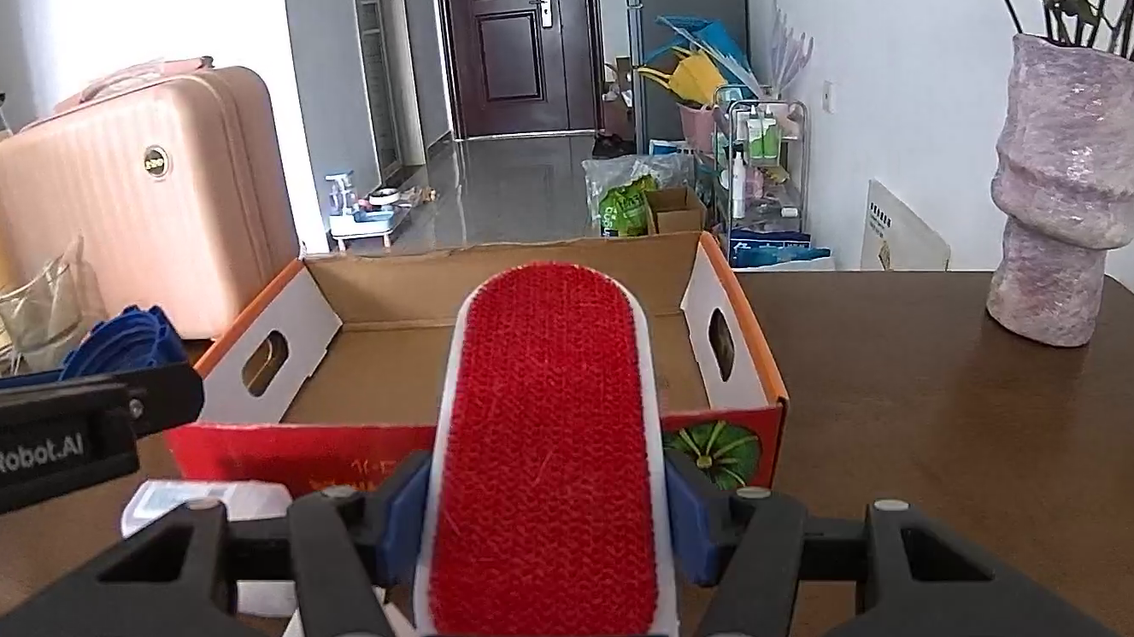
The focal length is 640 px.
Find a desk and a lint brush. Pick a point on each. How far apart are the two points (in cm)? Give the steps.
Desk: at (931, 382), depth ≈ 38.4 cm
Lint brush: at (546, 450), depth ≈ 12.8 cm
Offset in the image plane ≈ 26.8 cm
Depth offset = 38.4 - 12.8 = 25.6 cm
Total distance = √(offset in the image plane² + depth offset²) = √(26.8² + 25.6²) = 37.1 cm
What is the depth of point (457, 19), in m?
4.288
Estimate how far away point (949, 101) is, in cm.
91.1
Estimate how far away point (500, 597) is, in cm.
10.5
